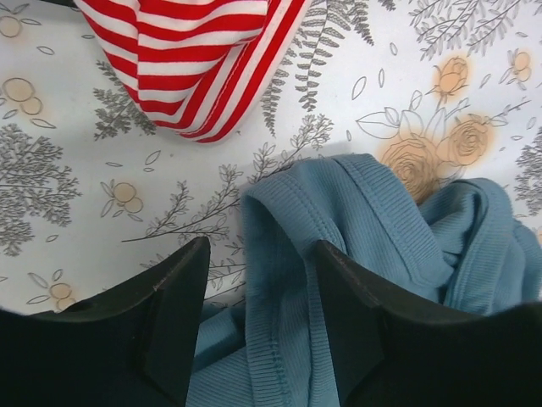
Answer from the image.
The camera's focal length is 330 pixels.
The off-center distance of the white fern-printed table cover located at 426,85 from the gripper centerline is 0.088 metres right.
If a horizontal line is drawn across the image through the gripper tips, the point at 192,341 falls below it.
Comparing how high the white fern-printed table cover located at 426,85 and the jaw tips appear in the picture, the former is higher.
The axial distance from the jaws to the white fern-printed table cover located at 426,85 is 0.083 metres.
